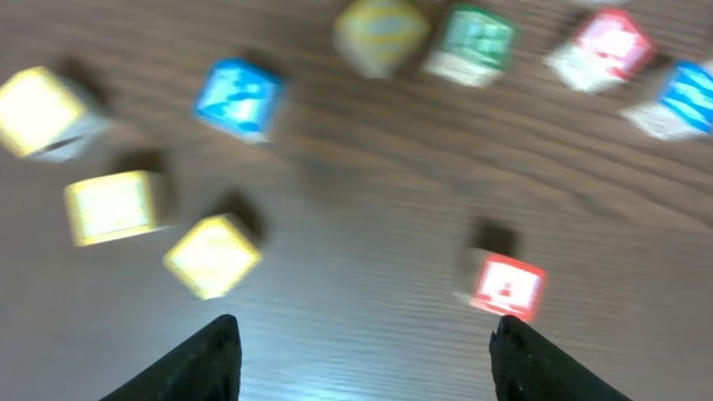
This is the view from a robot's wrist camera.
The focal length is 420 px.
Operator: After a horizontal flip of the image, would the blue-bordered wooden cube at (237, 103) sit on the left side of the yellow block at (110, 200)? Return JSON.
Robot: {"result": "yes"}
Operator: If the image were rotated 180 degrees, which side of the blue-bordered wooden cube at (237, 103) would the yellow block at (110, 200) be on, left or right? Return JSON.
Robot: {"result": "right"}
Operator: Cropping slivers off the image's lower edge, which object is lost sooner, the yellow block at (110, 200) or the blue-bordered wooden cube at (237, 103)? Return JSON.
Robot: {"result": "the yellow block"}
